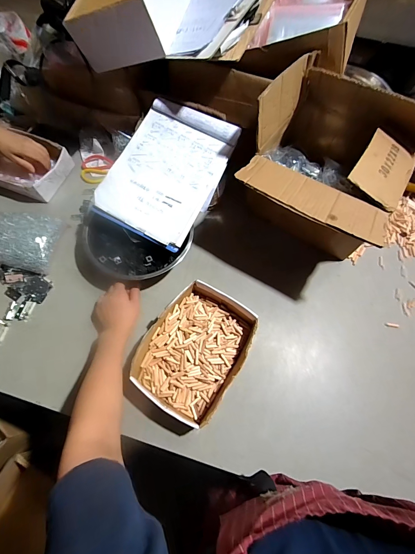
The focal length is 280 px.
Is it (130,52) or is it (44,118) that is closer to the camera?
(130,52)

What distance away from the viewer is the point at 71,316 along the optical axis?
0.63 metres

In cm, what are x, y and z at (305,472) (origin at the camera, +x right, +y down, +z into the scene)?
(18.4, 36.7, 53.6)

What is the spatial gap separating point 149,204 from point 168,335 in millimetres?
282

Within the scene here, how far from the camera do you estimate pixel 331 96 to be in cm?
60.9

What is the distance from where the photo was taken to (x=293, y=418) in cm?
57.5

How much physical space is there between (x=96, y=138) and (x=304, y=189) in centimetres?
60.9

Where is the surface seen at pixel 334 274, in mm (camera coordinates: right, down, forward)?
(314, -7, 689)

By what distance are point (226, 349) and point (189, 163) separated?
41.4 cm

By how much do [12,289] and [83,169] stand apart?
37.8 centimetres

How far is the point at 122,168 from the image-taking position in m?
0.60

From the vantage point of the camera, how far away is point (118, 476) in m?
0.32

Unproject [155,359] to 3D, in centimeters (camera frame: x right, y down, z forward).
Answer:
(-10.7, 16.7, 56.6)

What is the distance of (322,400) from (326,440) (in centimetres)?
7.2

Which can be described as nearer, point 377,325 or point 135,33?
point 135,33

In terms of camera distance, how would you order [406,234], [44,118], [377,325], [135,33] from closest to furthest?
1. [135,33]
2. [377,325]
3. [406,234]
4. [44,118]

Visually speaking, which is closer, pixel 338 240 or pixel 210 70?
pixel 210 70

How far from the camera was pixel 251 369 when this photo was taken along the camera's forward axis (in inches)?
23.87

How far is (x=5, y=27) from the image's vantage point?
2.599 feet

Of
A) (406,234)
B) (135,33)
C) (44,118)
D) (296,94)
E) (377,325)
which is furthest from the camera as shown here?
(44,118)

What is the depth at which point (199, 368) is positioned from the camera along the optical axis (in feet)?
1.85

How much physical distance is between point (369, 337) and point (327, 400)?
6.98 inches

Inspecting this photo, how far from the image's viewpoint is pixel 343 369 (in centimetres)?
61.3
